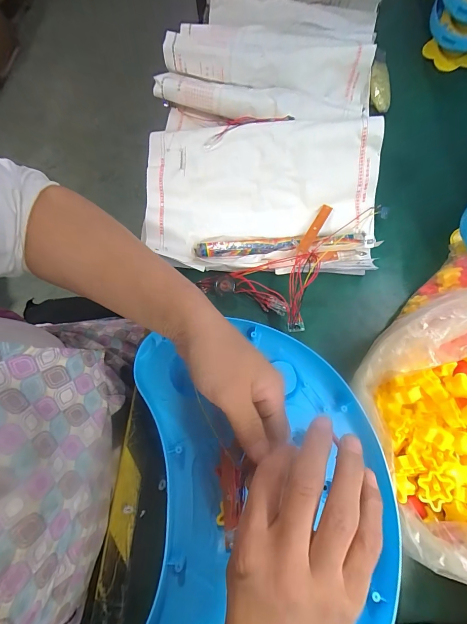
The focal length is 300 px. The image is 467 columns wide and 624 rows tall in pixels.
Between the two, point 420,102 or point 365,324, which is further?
point 420,102

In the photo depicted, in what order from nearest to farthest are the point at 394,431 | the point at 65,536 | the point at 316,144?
the point at 65,536, the point at 394,431, the point at 316,144

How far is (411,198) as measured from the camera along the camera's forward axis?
0.44m

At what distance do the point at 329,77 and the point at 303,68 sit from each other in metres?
0.04

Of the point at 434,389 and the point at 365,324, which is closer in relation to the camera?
the point at 434,389

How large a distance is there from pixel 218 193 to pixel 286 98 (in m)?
0.17

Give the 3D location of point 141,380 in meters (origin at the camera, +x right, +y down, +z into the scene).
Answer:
(-0.091, 0.068, 0.300)

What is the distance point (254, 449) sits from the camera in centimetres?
22.0

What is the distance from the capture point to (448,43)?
0.42 metres

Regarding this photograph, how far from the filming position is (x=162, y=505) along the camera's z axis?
304 millimetres

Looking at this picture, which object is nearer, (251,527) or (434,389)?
(251,527)

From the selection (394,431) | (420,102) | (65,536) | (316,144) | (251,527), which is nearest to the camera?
(251,527)

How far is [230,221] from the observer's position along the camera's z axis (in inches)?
15.10

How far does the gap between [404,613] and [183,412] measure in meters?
0.26

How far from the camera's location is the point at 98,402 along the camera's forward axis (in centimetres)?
25.2

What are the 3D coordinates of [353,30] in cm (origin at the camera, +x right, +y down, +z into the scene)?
(17.8, -41.4, 44.5)

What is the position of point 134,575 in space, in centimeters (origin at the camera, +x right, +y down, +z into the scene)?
(-9.5, 25.3, 29.0)

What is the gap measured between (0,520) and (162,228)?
30.7 centimetres

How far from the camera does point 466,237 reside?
0.34 m

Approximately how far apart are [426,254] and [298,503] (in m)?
0.35

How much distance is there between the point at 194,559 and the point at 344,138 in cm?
44.9

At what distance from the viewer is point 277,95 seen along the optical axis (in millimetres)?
414

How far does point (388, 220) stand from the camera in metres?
0.38
